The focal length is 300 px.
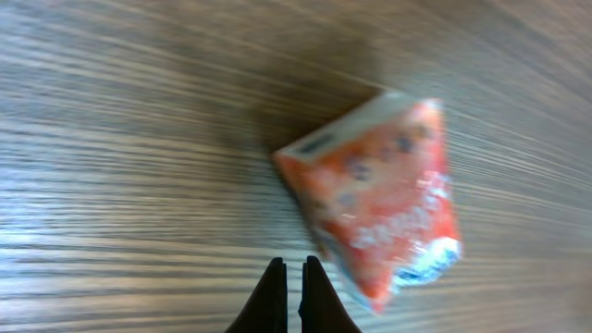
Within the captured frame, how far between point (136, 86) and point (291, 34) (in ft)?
0.163

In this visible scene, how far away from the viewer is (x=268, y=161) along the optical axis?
0.109 metres

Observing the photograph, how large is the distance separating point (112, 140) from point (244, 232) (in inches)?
2.18

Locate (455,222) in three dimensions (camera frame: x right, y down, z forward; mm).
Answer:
(89, 31, 167)

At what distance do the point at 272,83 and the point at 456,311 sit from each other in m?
0.202

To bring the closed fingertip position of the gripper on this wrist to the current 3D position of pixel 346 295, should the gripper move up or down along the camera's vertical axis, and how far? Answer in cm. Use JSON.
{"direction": "down", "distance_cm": 3.2}

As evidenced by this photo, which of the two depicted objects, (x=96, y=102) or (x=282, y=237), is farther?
(x=282, y=237)

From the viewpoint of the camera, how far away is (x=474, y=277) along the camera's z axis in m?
0.196

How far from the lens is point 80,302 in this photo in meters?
0.100

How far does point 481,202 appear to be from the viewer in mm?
170

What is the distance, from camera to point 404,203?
0.102 m

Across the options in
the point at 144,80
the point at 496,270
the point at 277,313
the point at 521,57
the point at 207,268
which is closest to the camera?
the point at 277,313

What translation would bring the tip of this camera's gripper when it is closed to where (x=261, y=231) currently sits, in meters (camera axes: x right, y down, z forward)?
(-0.013, -0.008, 0.023)

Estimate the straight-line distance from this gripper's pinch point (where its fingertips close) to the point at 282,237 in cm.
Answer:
2.9

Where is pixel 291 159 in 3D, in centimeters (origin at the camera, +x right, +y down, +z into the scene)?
(-0.2, -0.3, 10.1)

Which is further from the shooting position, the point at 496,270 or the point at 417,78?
the point at 496,270

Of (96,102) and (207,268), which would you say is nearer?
(96,102)

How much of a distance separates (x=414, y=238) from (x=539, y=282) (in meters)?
0.217

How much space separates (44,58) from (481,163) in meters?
0.182

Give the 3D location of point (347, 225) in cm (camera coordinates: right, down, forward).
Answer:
(1.7, 1.9, 9.9)

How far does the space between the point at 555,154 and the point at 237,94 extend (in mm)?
199

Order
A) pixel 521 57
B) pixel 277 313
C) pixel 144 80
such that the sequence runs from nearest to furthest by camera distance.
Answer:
pixel 277 313 < pixel 144 80 < pixel 521 57

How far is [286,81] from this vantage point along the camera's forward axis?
10.1cm

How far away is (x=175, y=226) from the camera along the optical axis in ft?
0.341

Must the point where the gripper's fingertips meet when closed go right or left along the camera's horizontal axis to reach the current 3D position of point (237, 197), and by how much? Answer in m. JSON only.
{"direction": "left", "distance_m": 0.021}

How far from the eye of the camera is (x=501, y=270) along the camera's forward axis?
0.209m

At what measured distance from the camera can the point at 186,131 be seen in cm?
9.4
